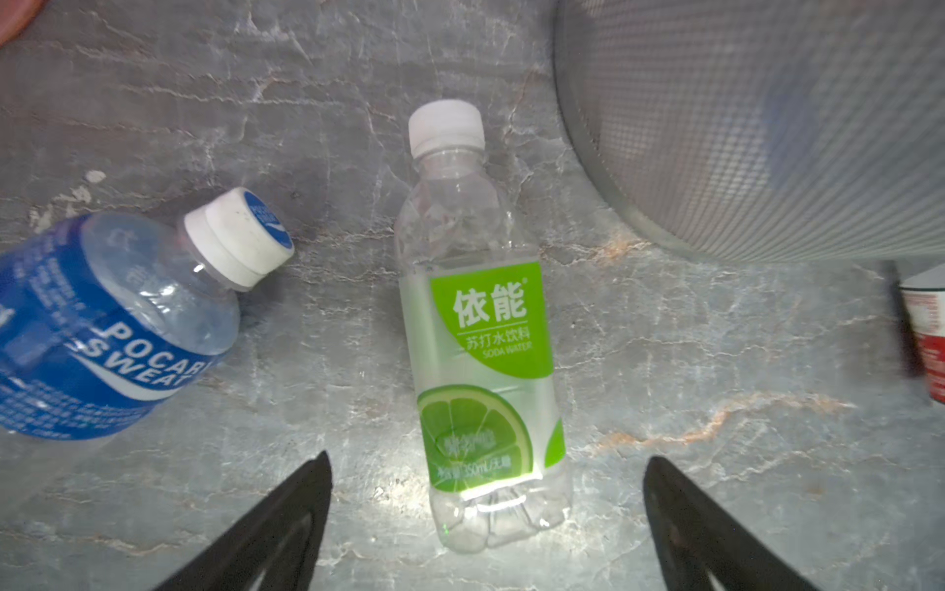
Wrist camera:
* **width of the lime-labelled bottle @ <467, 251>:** 0.05 m
